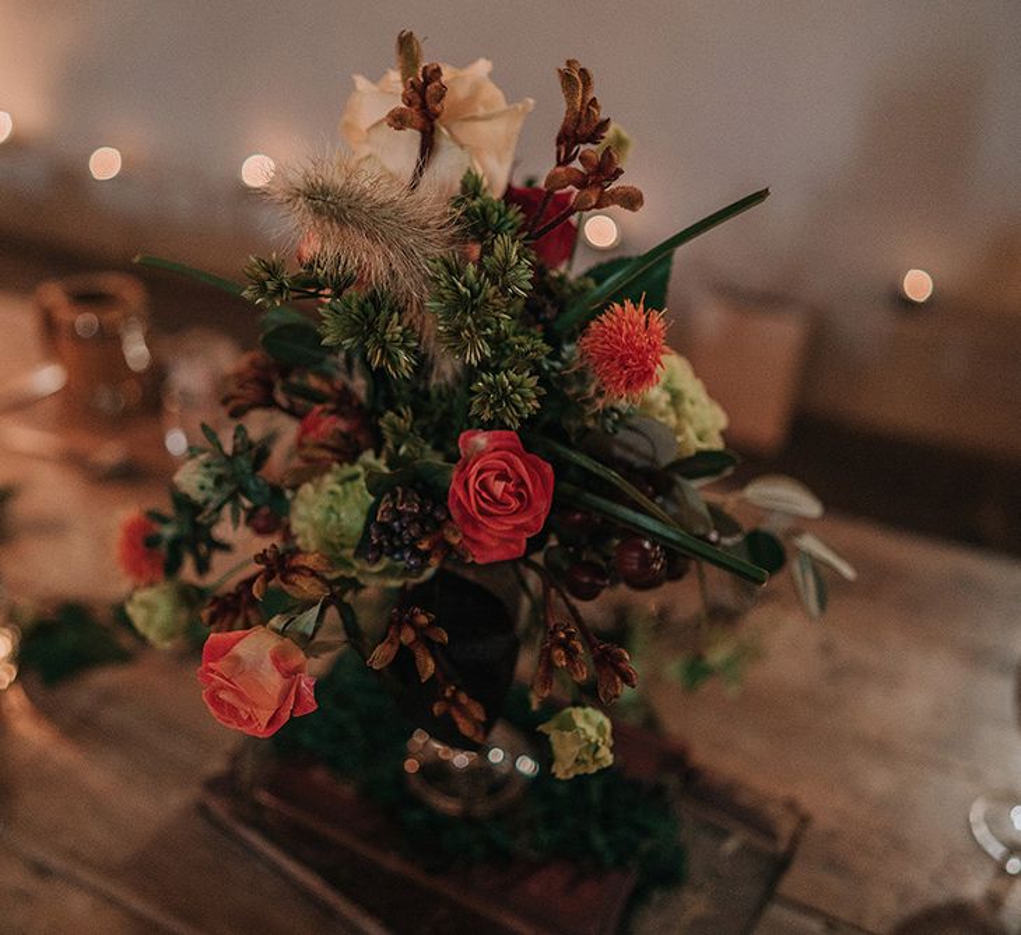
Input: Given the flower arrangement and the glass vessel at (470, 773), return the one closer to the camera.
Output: flower arrangement
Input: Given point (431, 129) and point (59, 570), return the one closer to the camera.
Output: point (431, 129)
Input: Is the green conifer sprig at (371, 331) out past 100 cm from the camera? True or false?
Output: false
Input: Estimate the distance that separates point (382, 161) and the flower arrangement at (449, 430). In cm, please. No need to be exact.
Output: 11
